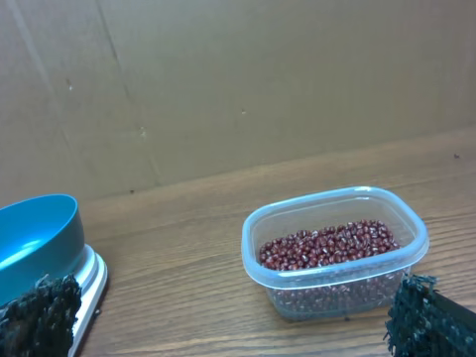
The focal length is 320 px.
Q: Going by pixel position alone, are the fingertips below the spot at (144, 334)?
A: no
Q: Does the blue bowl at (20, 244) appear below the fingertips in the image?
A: no
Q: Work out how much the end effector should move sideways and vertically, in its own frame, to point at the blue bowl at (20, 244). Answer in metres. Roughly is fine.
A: left: 0.29, then down: 0.18
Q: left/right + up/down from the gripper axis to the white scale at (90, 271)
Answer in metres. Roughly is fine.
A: left: 0.18, then down: 0.18
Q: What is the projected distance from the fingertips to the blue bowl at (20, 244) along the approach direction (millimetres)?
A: 272
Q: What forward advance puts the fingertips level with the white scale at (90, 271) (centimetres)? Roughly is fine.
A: 22
